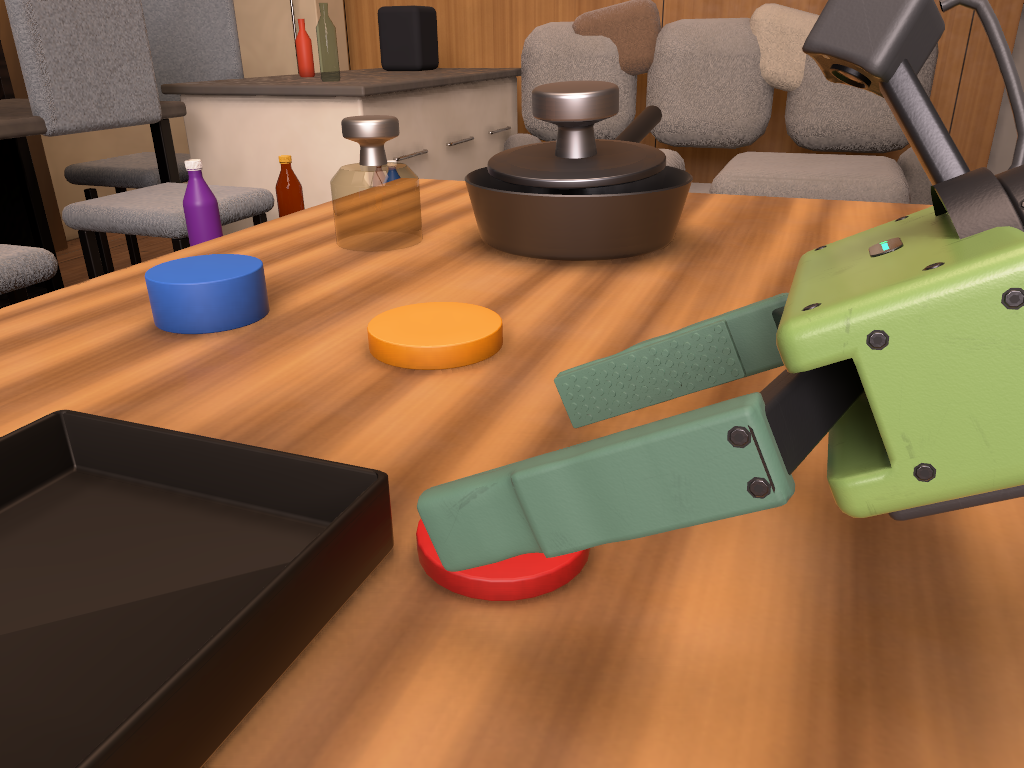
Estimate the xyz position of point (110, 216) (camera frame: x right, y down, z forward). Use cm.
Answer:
(-115.6, -48.2, 225.9)

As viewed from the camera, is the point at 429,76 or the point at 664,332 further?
the point at 429,76

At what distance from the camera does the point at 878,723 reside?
0.188 m

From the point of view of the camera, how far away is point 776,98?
4220 millimetres

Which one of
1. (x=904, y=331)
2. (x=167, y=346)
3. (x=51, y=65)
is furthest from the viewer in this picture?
(x=51, y=65)

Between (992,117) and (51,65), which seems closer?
(51,65)

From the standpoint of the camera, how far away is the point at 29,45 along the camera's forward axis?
84.26 inches

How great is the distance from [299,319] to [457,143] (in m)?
3.012

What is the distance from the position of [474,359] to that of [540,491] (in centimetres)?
21.5

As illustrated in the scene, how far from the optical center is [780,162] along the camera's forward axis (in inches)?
124.00

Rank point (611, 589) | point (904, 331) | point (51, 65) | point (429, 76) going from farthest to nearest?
point (429, 76) > point (51, 65) > point (611, 589) > point (904, 331)

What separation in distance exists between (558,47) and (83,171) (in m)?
2.125

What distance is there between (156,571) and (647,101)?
12.436ft

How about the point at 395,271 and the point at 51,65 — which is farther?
the point at 51,65

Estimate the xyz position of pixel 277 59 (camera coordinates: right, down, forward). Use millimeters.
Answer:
(-1415, -1957, 4734)

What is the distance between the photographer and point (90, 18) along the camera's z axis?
229.6 centimetres

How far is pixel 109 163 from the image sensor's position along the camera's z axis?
122.24 inches

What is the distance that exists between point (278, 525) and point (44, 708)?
0.280 feet

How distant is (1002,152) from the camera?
3982 millimetres

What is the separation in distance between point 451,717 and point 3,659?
0.393ft

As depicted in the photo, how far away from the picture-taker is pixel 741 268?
55.5 cm

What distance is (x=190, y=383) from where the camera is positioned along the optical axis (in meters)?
0.381

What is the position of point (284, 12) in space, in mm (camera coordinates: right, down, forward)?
(-1334, -2178, 4601)
